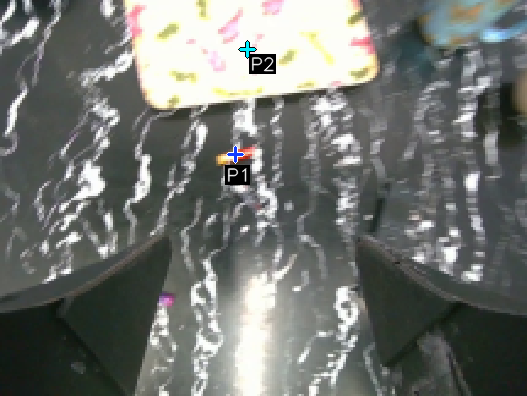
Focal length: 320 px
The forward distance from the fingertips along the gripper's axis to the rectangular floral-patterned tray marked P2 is 32.8 cm.
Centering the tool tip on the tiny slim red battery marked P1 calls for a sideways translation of 3.3 cm left.
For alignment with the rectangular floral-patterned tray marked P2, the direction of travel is left.
